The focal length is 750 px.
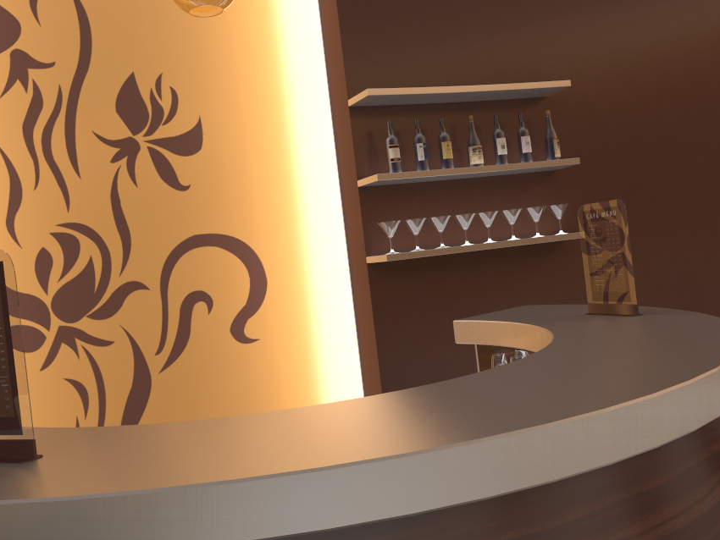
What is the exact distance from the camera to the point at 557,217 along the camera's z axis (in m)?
4.42

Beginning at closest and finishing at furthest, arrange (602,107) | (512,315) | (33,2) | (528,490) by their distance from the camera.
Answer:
(528,490), (512,315), (33,2), (602,107)

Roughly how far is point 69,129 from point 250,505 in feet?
11.2

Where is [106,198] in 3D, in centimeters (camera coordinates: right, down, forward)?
(-141, -40, 413)

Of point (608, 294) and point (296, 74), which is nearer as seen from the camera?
point (608, 294)

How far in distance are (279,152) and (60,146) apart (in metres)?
1.32

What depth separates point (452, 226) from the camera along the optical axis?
434 centimetres

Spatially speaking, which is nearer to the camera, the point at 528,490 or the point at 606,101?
the point at 528,490

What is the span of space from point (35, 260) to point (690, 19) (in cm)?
414

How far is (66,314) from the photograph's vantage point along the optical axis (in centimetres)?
399

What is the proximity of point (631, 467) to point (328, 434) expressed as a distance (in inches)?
23.0

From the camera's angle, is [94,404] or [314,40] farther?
[314,40]

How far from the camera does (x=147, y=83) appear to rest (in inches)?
169

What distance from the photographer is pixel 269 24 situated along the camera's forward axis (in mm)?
4718

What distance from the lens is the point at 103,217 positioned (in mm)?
4111

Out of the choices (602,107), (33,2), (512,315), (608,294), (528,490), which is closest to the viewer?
(528,490)

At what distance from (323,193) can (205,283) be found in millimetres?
998

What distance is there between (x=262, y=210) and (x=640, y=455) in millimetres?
3436

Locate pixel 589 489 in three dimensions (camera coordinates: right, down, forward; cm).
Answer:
(42, 40, 140)

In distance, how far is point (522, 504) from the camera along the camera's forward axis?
1.33 meters

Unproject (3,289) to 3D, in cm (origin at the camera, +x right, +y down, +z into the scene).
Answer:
(-70, 4, 144)

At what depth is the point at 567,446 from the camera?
4.29 feet

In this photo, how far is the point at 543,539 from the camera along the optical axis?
4.40 feet
